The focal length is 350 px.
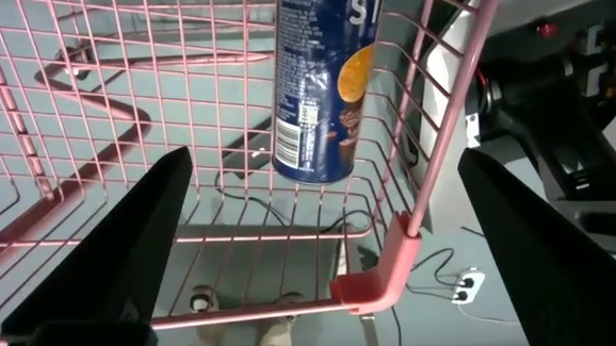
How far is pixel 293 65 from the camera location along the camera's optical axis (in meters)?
0.217

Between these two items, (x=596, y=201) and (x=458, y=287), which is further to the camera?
(x=458, y=287)

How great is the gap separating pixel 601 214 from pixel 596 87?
0.277 metres

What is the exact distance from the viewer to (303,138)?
0.243m

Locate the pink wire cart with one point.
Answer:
(426, 168)

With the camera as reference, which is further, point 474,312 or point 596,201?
point 474,312

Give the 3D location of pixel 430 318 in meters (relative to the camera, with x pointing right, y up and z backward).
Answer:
(0.532, -0.634, -1.502)

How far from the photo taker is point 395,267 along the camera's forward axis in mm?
258

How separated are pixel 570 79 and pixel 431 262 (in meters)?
0.788

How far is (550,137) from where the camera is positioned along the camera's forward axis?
709 millimetres

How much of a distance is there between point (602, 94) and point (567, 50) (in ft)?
0.520

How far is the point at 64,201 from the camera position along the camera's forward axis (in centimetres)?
41.6

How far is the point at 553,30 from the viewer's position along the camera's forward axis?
2.022 feet

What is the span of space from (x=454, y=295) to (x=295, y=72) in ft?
4.731

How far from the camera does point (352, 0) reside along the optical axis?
0.625ft

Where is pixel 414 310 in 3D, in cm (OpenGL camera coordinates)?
(44.6, -57.5, -144.8)

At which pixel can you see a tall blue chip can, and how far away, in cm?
(323,84), 21.8 cm

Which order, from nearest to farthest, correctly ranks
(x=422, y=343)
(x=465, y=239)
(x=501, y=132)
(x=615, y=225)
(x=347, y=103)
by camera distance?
(x=347, y=103), (x=615, y=225), (x=501, y=132), (x=465, y=239), (x=422, y=343)

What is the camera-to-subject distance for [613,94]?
0.705m
